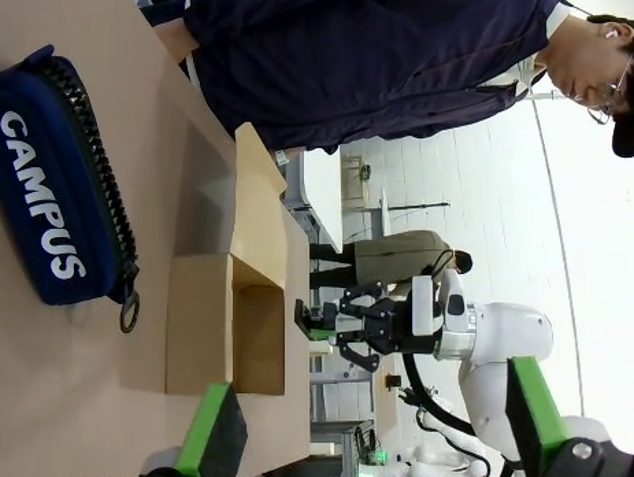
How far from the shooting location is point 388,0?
730mm

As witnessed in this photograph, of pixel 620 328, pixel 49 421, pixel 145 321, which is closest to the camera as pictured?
pixel 49 421

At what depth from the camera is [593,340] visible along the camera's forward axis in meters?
3.75

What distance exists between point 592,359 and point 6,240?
172.40 inches

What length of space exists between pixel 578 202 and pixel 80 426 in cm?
450.6

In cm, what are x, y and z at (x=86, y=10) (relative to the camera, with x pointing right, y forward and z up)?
(-25.5, 46.1, 24.5)

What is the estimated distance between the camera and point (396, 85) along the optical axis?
2.588ft

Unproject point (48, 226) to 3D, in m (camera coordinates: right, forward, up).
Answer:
(-0.221, 0.367, 0.009)

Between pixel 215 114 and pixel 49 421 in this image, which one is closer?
pixel 49 421

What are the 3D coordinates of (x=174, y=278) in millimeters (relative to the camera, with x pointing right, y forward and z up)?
(-189, 637, -53)

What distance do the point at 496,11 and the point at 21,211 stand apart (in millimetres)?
725

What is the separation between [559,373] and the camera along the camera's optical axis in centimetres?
377.2

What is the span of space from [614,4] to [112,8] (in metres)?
5.19

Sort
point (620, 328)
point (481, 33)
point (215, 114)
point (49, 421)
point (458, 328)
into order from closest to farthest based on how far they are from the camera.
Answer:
1. point (49, 421)
2. point (458, 328)
3. point (481, 33)
4. point (215, 114)
5. point (620, 328)

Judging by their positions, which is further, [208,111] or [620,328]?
[620,328]

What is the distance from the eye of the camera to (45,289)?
0.39 m

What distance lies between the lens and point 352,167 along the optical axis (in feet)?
13.57

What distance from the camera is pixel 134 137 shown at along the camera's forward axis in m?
0.57

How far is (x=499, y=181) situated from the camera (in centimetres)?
432.5

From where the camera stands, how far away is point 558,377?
12.344ft

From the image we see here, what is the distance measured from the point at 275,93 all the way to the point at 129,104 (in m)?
0.32

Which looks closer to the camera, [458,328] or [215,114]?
[458,328]

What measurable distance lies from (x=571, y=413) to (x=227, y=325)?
4048 millimetres
